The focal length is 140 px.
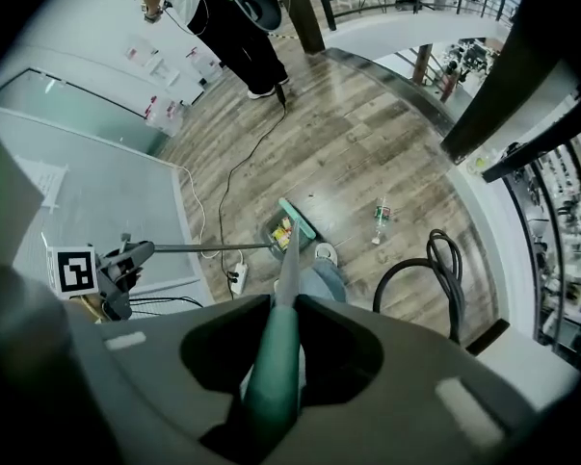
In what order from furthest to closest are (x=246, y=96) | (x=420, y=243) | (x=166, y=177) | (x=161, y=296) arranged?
(x=166, y=177), (x=246, y=96), (x=161, y=296), (x=420, y=243)

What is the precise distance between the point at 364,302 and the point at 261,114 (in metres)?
1.404

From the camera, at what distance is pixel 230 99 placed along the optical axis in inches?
41.64

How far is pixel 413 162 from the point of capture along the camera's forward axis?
56.9 centimetres

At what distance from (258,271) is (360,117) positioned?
1.103 meters

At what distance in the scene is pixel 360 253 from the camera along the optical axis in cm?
66.6

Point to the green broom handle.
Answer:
(275, 379)

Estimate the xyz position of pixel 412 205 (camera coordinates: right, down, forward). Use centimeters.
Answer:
(58.8, -12.4, 57.8)

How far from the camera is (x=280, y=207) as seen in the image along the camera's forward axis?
0.824 metres

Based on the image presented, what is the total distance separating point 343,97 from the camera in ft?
2.270

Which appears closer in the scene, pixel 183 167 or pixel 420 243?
pixel 420 243

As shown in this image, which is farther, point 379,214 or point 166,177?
point 166,177

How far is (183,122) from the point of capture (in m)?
1.381

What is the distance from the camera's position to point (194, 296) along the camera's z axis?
0.917 meters

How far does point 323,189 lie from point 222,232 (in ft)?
2.444

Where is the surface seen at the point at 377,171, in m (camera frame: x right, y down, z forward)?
(0.438, -0.301, 0.641)

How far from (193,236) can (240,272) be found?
24.32 inches

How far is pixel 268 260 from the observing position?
844 mm
